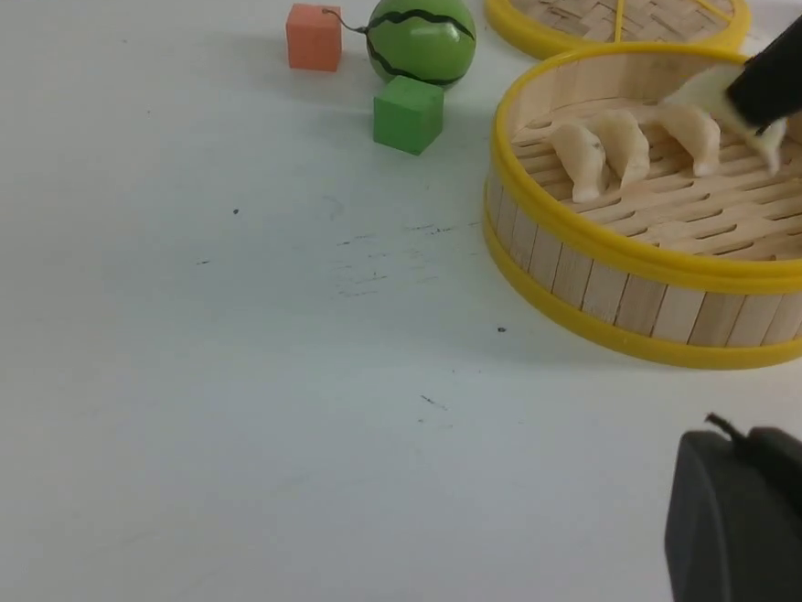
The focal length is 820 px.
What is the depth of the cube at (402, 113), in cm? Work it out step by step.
Physical size ≈ 4.8 cm
Edges: (374, 105), (442, 125)
Size in pixels = sqrt((442 - 374)^2 + (125 - 105)^2) = 71 px
Depth = focal length * physical size / size in pixels = 820 * 4.8 / 71 = 55.4 cm
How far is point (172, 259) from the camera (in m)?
0.459
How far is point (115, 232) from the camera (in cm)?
47.3
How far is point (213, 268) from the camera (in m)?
0.454
